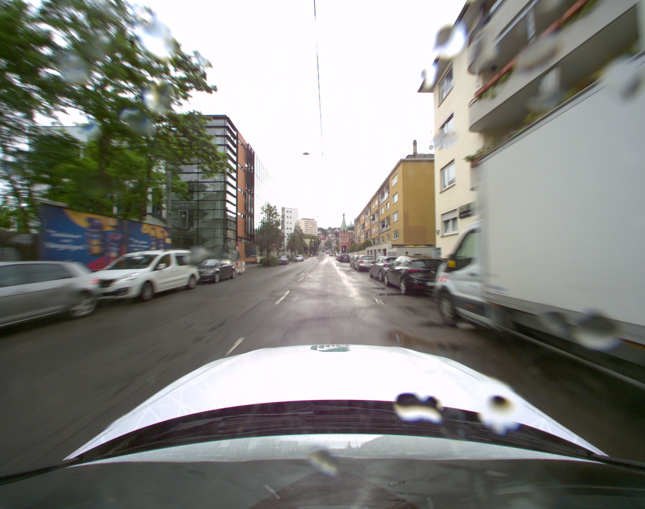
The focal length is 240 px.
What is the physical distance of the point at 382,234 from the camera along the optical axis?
4698cm

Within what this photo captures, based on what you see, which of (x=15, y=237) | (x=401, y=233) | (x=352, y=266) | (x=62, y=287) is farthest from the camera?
(x=401, y=233)

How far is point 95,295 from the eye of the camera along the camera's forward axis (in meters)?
6.34

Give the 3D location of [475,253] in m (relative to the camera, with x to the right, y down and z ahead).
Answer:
(2.60, 0.01, 4.23)

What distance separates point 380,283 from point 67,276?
10.7m

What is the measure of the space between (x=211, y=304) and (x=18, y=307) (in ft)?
12.0

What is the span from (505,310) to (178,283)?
10735 mm

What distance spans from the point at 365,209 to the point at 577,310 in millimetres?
65912

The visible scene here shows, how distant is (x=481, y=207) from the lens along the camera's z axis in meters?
3.88

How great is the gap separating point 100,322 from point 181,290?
470cm

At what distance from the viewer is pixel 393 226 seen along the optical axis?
1517 inches

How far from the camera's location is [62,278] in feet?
18.2

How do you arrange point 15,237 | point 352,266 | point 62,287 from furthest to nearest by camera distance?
1. point 352,266
2. point 15,237
3. point 62,287

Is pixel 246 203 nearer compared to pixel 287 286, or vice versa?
pixel 287 286

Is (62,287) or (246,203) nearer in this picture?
(62,287)

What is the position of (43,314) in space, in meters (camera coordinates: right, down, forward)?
(-6.03, 1.29, 5.15)

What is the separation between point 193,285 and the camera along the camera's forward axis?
10.9 meters

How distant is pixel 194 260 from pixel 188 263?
649mm

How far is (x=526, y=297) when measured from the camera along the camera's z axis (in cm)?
303

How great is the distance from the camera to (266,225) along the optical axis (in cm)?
3147

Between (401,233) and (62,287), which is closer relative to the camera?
(62,287)

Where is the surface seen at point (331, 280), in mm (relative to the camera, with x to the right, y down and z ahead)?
(226, 1478, 13226)

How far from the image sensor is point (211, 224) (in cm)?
3018
